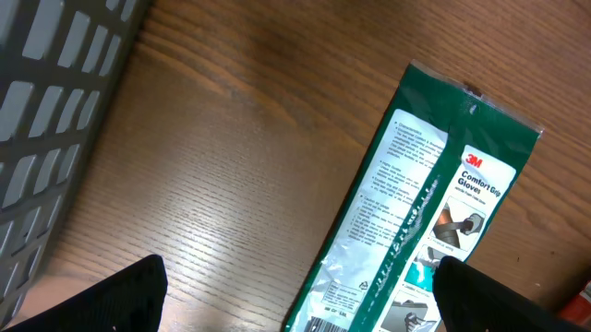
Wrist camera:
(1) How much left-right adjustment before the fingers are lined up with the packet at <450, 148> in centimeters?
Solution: Looks like 13.2 centimeters right.
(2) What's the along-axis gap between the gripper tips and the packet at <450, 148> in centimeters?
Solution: It's 16.9 centimeters.
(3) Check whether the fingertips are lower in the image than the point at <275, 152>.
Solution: Yes.
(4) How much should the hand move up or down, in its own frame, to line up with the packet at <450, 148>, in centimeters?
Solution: It's 2.8 centimeters down in the gripper's frame.
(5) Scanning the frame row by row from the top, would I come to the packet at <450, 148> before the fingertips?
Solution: Yes.
